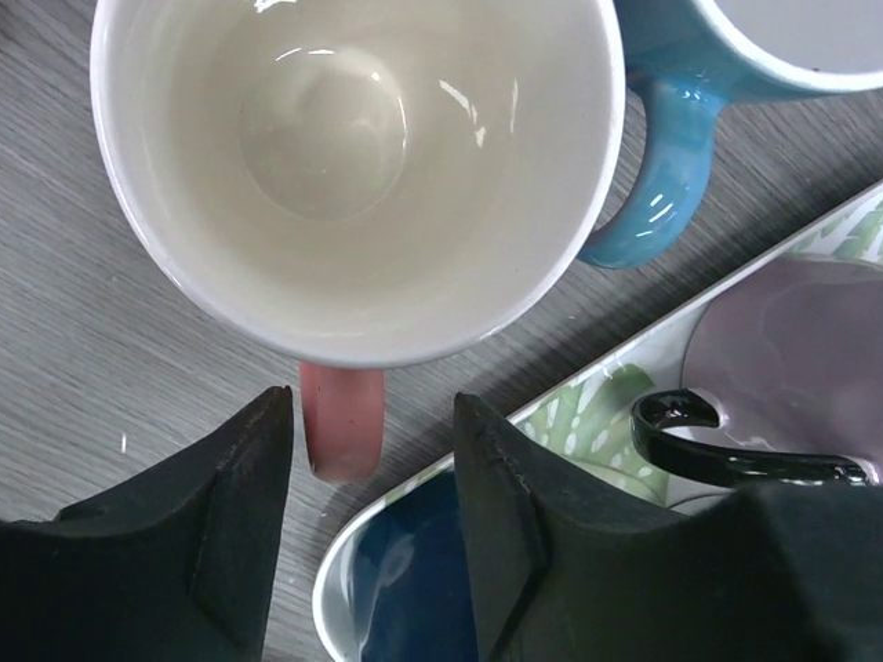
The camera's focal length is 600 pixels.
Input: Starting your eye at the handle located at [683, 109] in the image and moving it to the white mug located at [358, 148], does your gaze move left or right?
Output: Left.
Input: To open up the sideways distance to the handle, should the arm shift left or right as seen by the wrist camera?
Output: Left.
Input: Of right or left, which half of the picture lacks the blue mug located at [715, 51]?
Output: Left.
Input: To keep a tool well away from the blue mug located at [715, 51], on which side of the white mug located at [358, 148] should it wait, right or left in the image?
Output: Left.
